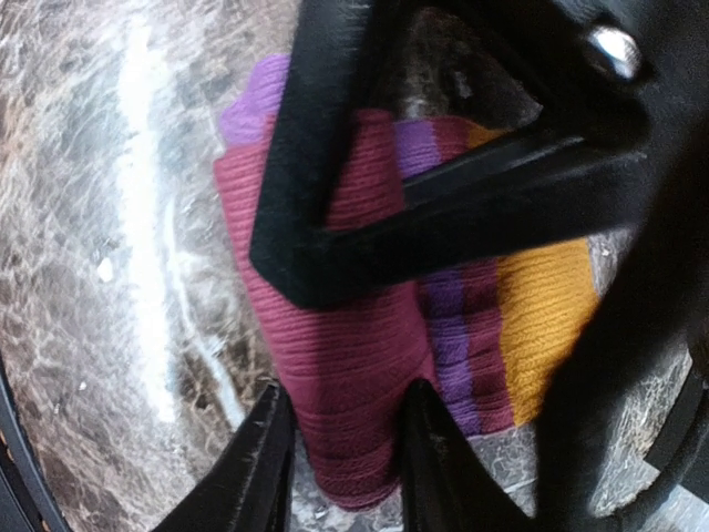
> Give the straight-line distance between the magenta-pink sock at x=355, y=333 and the tool tip. In millimeters, please.
21 millimeters
